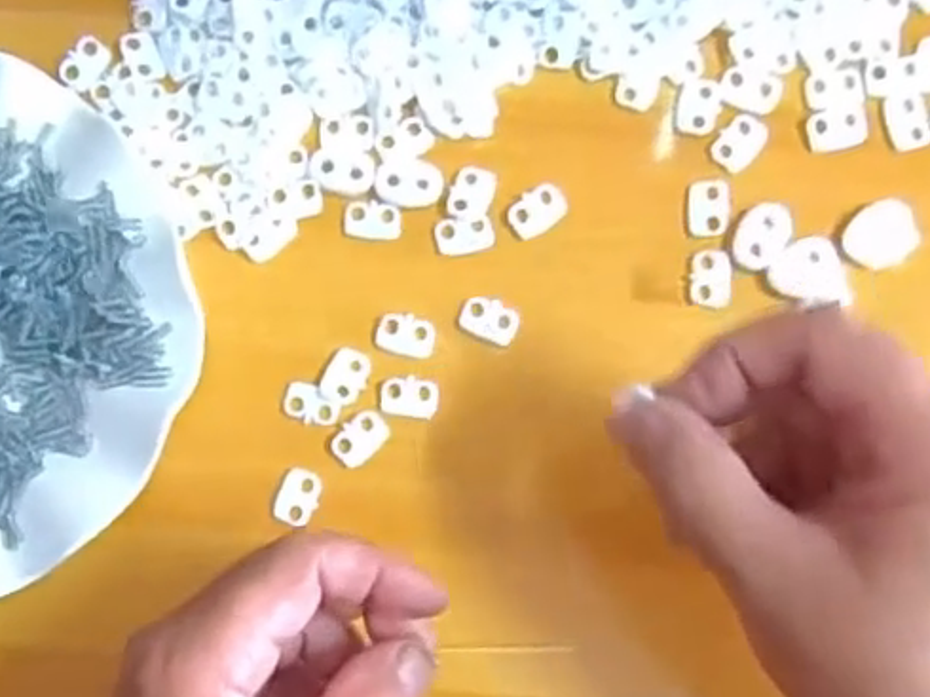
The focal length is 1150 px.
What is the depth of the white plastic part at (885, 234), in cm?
38.2
